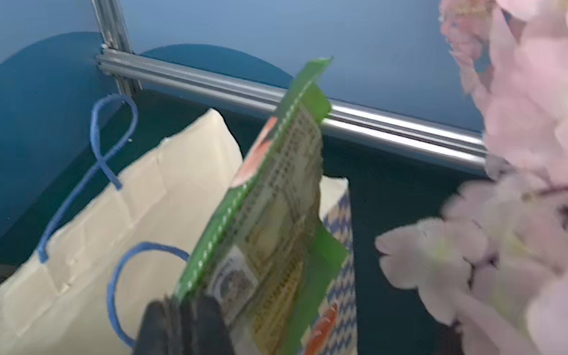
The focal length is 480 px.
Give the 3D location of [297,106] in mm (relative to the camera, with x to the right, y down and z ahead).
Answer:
(3, -18, 131)

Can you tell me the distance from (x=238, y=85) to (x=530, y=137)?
0.64 meters

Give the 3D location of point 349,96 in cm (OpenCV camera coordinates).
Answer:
(9.2, -11.3, 73.2)

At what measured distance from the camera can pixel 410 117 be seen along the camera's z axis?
2.330ft

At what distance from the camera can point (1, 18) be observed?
615 mm

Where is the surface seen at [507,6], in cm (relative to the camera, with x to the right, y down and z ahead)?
(8.8, -6.6, 21.0)

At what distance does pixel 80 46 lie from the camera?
2.576 feet

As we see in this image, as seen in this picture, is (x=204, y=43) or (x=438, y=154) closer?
(x=438, y=154)

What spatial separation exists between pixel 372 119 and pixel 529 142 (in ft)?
1.81

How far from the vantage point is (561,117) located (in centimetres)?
17.1

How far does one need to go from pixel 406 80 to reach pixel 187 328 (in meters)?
0.63

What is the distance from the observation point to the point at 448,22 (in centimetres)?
36.0

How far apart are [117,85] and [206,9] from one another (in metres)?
0.27

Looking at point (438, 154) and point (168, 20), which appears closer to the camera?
point (438, 154)

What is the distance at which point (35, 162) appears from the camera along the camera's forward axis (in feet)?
2.50

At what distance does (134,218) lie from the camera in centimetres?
39.3

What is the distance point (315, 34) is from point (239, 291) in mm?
604

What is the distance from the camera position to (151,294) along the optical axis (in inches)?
17.03

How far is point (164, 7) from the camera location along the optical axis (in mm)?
755

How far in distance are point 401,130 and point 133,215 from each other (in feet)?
1.43
